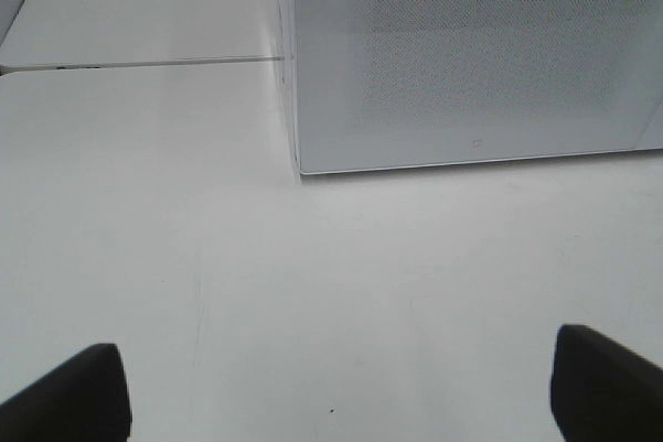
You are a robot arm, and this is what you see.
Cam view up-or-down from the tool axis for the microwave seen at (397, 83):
Up.
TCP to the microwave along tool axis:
38.7 centimeters.
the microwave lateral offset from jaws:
Right by 5.3 centimeters.
